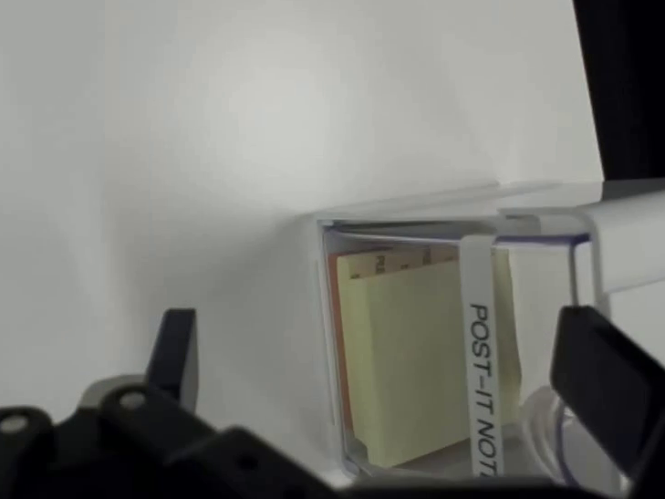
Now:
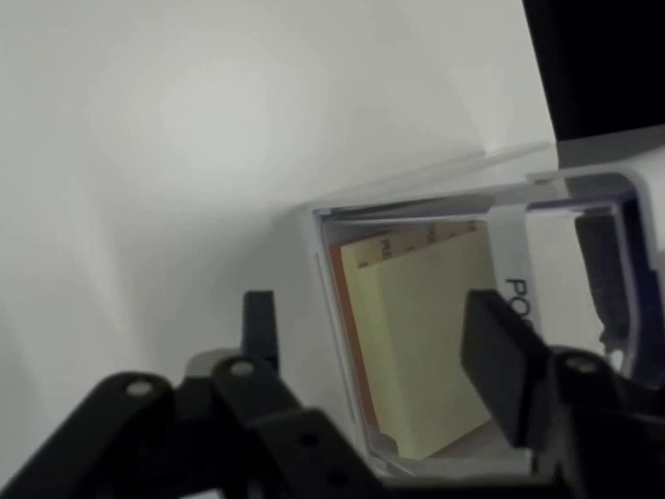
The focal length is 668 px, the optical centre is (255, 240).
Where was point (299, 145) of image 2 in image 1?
[312, 158]
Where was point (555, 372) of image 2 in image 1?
on the gripper
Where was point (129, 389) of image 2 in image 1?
on the gripper
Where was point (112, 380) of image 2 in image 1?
on the gripper
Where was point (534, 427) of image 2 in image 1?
on the gripper
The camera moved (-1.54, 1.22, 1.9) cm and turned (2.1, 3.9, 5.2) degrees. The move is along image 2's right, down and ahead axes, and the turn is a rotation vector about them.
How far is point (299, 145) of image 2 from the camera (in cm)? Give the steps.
Match in image 1: (312, 158)
Lens distortion: small
Without the rotation = (312, 158) rotated by (-2.1, -3.9, -5.2) degrees = (260, 180)
Disparity in x = 260 − 299 = -39 px
Pixels from centre = 260 − 255 = 5 px
Depth = (focal length × move right − pixels from centre × move ahead) ÷ disparity = (668 × (-1.54) − 5 × 1.9) ÷ (-39) = (-1028.72 − 9.5) ÷ (-39) = -1038.22 ÷ (-39) = 26.6 cm
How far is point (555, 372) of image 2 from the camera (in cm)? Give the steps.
Match in image 1: it moves with the camera, so can't triangulate
Depth by eye ≈ 12.5 cm
